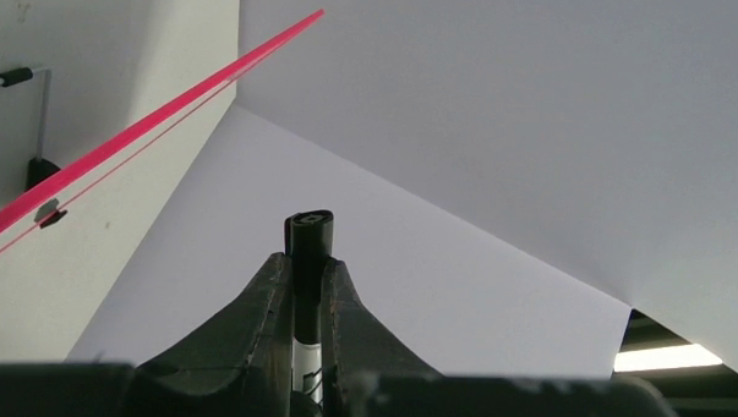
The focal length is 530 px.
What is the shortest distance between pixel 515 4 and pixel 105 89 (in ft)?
1.57

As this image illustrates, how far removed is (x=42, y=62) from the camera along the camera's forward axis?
41.9 centimetres

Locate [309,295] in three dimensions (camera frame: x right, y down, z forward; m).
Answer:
(-0.016, 0.023, 0.138)

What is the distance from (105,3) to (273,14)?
37.5cm

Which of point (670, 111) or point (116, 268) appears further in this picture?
point (116, 268)

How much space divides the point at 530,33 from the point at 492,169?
11.76 inches

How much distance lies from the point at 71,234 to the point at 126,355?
0.33 meters

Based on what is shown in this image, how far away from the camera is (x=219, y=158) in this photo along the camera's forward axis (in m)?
1.03

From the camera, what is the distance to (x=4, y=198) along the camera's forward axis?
1.490 ft

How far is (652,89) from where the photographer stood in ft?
2.20

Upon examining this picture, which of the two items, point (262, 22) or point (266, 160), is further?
point (266, 160)

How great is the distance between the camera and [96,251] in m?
0.72

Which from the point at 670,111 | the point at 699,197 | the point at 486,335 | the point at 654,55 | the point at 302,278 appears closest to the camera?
the point at 302,278

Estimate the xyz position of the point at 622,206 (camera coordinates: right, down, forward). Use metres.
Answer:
(0.401, -0.004, 0.875)

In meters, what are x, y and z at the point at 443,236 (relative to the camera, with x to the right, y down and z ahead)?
(0.149, 0.057, 1.093)

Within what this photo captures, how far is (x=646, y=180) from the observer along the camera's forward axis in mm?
804

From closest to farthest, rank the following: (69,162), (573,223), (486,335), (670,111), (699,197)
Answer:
1. (69,162)
2. (670,111)
3. (699,197)
4. (573,223)
5. (486,335)

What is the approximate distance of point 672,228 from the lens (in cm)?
87.3

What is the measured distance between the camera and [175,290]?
3.020ft

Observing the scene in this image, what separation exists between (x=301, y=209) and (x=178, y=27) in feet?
1.55

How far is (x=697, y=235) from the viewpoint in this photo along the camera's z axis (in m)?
0.87

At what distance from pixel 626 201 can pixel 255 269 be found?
0.64 meters

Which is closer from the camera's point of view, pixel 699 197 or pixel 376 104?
pixel 699 197
